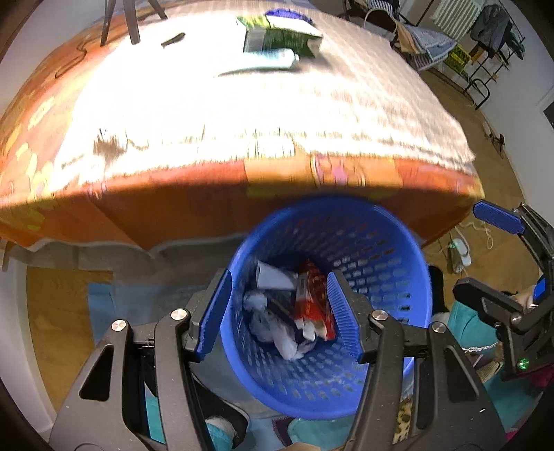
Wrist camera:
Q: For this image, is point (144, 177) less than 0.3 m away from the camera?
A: Yes
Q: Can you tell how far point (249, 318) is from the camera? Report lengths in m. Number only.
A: 0.370
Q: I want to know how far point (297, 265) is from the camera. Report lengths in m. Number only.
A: 0.424
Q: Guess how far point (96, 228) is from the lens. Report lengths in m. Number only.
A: 0.185
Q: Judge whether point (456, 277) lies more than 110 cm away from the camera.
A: No
